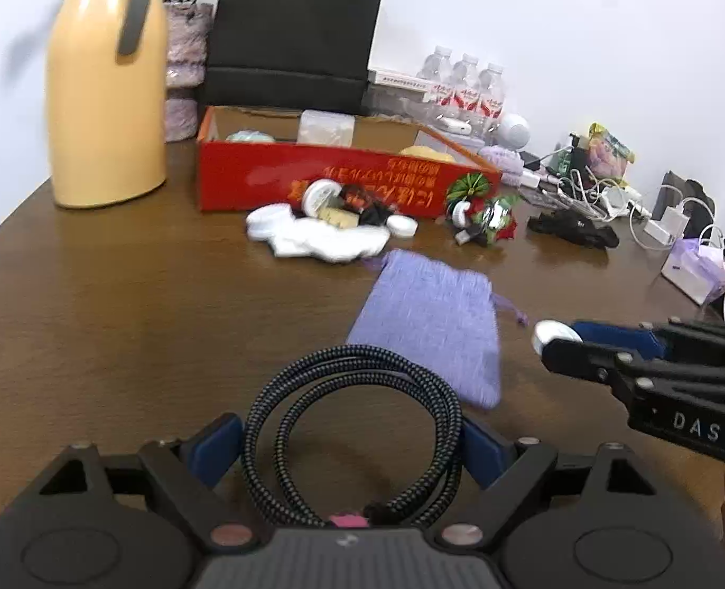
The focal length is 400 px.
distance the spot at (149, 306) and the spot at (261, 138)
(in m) 0.250m
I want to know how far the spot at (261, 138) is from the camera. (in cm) 40.0cm
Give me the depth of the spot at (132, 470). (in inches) 3.1in
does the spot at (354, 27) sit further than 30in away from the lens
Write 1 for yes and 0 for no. 0
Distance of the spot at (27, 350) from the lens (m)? 0.171m
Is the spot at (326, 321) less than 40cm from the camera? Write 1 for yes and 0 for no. 1
